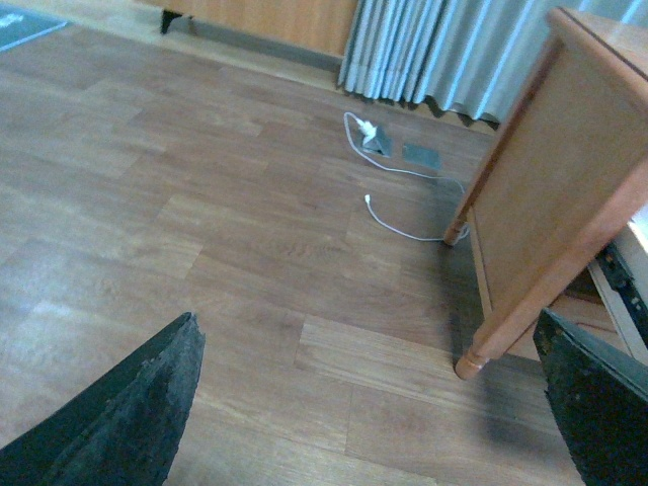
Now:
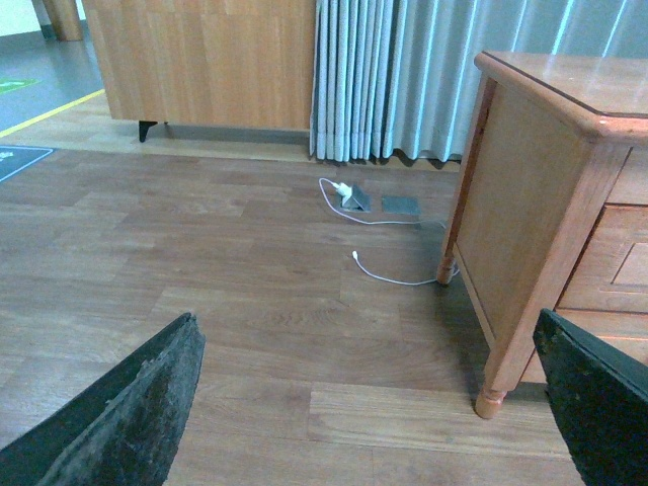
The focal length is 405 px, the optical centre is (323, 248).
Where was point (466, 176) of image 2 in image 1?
[500, 143]
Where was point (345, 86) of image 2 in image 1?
[391, 16]
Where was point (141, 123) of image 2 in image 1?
[165, 12]
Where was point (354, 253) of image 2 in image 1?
[367, 197]
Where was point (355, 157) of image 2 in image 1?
[385, 96]
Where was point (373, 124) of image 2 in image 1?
[411, 64]
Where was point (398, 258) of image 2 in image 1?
[409, 210]
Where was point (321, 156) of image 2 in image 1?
[349, 88]
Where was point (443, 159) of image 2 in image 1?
[474, 117]
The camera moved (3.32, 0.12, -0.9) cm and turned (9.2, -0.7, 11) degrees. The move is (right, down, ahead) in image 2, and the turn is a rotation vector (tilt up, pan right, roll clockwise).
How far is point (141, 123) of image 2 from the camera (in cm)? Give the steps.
Match in image 1: (165, 12)
Lens distortion: small
With the camera's turn undone = (165, 12) rotated by (-9.2, 0.7, -11) degrees = (148, 123)
Disparity in x = 148 − 141 = 7 px, too small to triangulate
Depth ≈ 172.0 cm
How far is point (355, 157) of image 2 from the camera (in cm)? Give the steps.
Match in image 1: (385, 96)
Lens distortion: small
With the camera's turn undone = (385, 96) rotated by (-9.2, 0.7, -11) degrees = (364, 157)
Disparity in x = 364 − 355 = 9 px, too small to triangulate
Depth ≈ 160.4 cm
